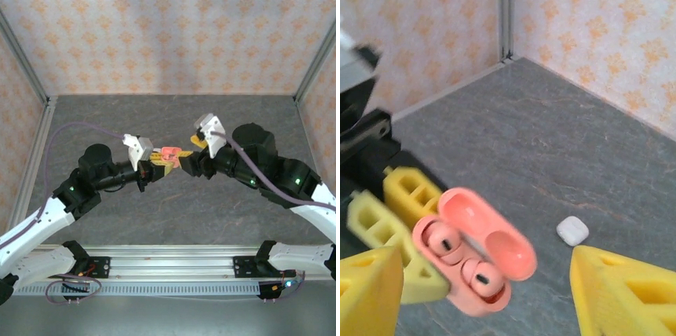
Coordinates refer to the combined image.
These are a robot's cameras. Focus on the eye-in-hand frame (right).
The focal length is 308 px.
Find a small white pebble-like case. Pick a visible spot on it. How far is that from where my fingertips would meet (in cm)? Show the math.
Where the fingertips would meet: at (487, 260), depth ≈ 9.3 cm
Small white pebble-like case: at (572, 230), depth ≈ 50.7 cm
Forward = object depth - fingertip depth = 50.7 - 9.3 = 41.4 cm
Right of the fingertips ≈ 14.3 cm
Down from the fingertips ≈ 10.6 cm
Straight-line distance = √(forward² + right² + down²) = √(41.4² + 14.3² + 10.6²) = 45.1 cm
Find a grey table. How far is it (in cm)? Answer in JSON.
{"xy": [608, 163], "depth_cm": 62.6}
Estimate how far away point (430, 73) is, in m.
0.86
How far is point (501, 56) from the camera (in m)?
0.98
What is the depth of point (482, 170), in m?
0.63
